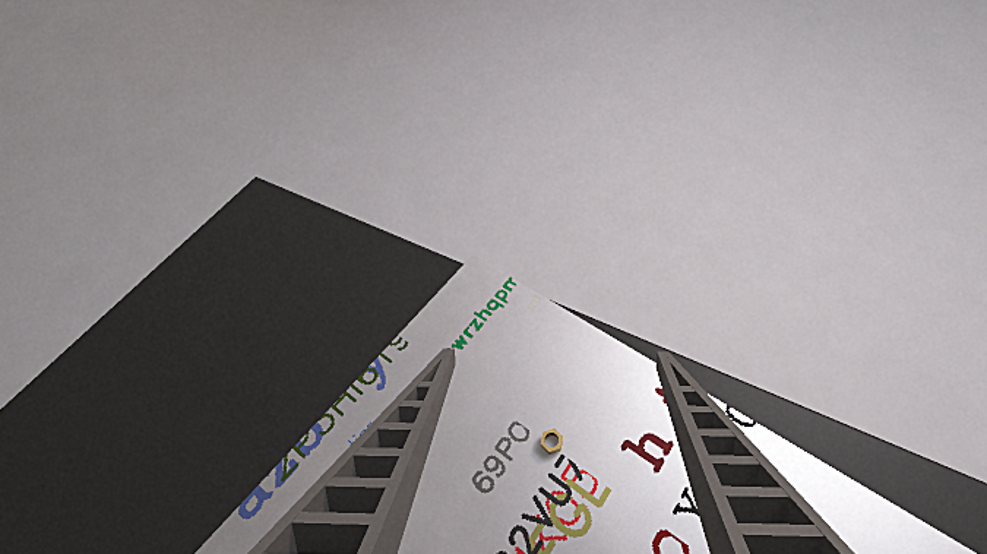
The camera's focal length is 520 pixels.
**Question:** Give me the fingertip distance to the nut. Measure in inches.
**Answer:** 3.8 inches

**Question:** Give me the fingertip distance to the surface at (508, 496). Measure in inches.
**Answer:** 4.1 inches

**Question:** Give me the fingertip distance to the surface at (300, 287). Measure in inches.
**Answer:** 8.1 inches

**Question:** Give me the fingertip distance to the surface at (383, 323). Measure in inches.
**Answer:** 6.1 inches

